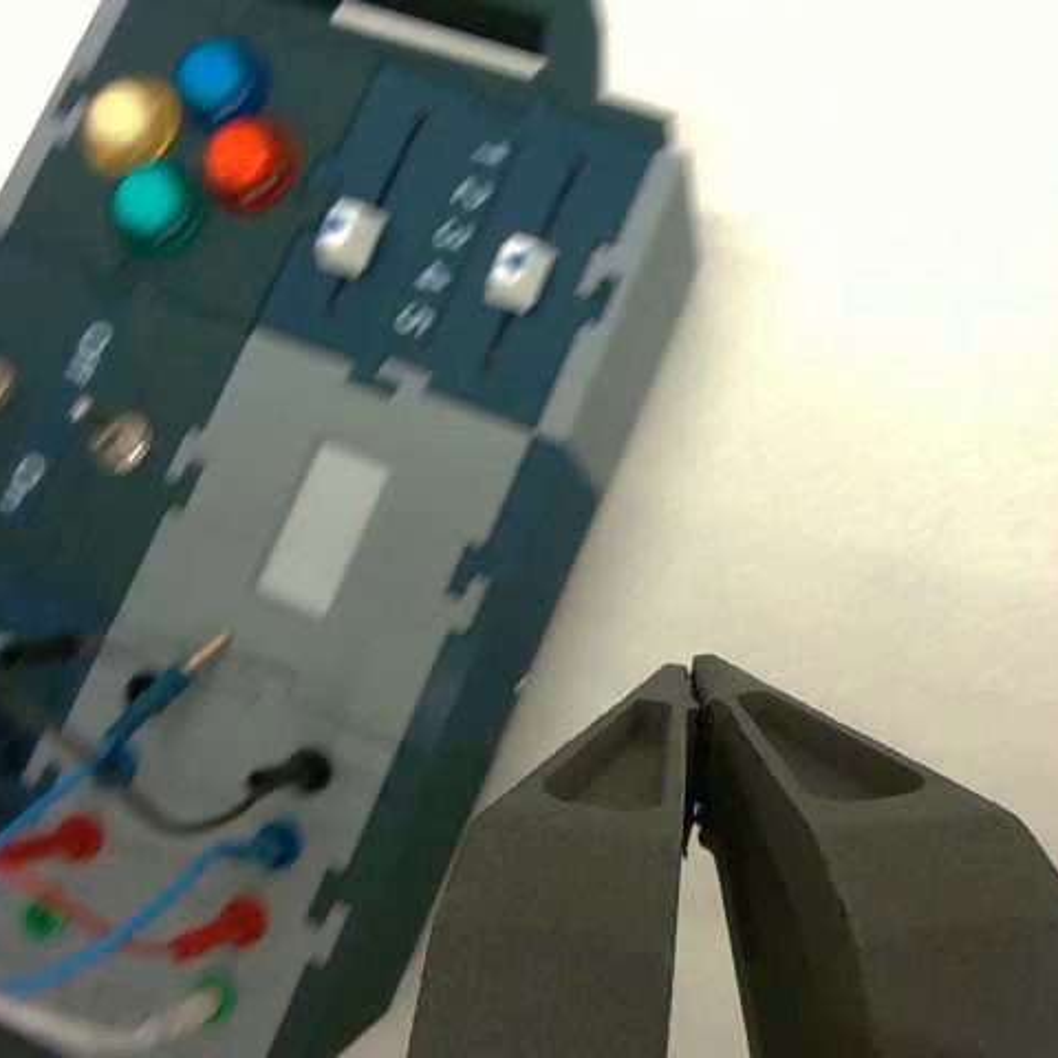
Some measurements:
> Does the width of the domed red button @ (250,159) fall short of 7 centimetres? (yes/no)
Yes
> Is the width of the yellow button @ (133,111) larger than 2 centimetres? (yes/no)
Yes
